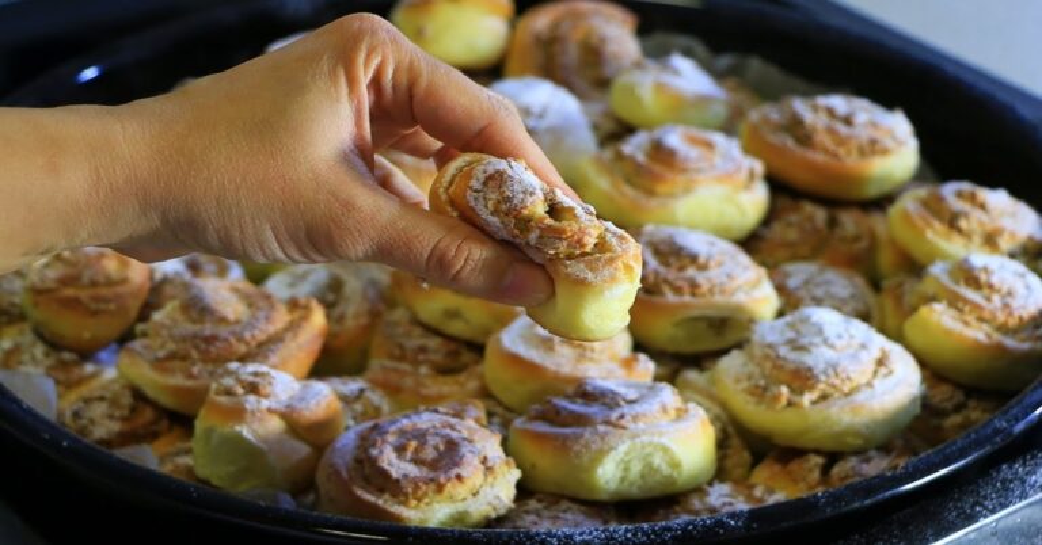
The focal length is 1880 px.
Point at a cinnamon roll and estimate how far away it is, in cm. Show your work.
Pixel: (547, 240)
Endpoints: (455, 159), (628, 316)
Size in the image = sqrt((628 - 455)^2 + (316 - 159)^2) = 234 px
True size ≈ 6.2 cm
Distance = focal length * true size / size in the image = 1880 * 6.2 / 234 = 49.8 cm
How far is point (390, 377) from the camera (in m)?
0.611
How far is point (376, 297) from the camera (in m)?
0.659
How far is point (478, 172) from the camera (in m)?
0.509
